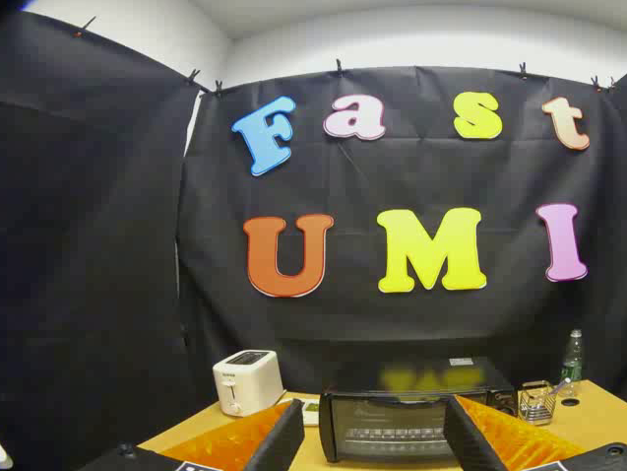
Of the spot at pixel (388, 56) and the closed oven at (413, 413), the lower depth value goes to the closed oven at (413, 413).
In terms of distance to the camera, between the spot at pixel (398, 348) and the white toaster at (247, 381) the larger belongs to the spot at pixel (398, 348).
The range from the camera to the spot at pixel (142, 303) is 0.88 m.
The camera depth at the spot at pixel (441, 284) is 0.82 m.
